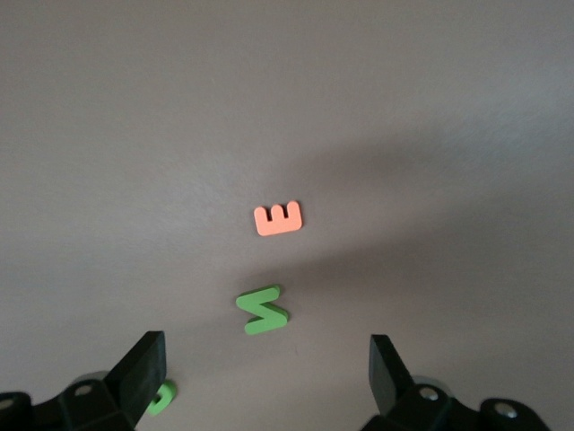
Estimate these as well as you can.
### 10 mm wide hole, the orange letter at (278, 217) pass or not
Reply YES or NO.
NO.

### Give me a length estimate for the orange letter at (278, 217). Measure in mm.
Approx. 33 mm.

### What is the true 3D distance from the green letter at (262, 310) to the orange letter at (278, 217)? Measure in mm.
Approx. 68 mm.

